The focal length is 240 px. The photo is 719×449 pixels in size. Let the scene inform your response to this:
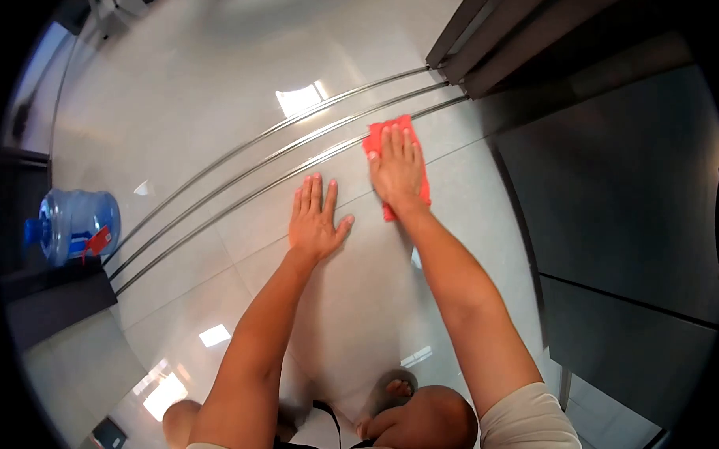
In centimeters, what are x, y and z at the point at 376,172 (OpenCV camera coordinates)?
(3.6, -10.6, 48.9)

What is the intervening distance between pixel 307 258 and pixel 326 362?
0.919ft

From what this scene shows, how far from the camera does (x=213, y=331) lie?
20.08 inches

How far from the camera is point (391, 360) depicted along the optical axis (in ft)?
1.73

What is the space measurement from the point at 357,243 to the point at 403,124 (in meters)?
0.28

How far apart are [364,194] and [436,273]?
0.25 meters

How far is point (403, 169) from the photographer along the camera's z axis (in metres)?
0.48

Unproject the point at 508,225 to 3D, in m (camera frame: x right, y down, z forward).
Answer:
(0.379, 0.003, 0.533)

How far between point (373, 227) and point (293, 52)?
1.28 meters

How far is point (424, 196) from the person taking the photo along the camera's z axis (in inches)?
20.09

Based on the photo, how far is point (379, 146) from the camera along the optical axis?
1.642ft

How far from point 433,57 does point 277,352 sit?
0.67 m

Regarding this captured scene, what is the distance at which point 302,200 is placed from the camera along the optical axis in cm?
49.2

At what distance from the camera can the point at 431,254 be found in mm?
360

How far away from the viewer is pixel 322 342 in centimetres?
50.6

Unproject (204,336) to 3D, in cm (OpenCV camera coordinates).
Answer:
(-42.0, 30.5, 50.6)

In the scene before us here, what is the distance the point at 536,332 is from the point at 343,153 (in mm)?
777

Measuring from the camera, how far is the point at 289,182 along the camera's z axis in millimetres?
502
